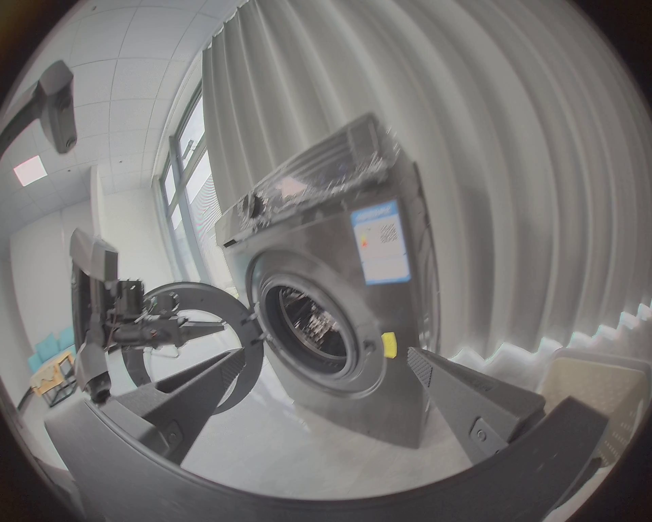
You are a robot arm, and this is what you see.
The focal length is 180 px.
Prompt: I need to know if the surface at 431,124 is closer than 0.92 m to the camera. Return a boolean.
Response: true

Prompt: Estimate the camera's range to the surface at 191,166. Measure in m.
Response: 1.730 m

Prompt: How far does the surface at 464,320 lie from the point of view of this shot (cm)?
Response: 60.3 cm

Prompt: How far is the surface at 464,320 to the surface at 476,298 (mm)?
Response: 116 mm

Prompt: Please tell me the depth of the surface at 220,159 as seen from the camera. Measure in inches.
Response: 38.9 in

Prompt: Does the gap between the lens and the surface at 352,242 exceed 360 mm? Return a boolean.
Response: false

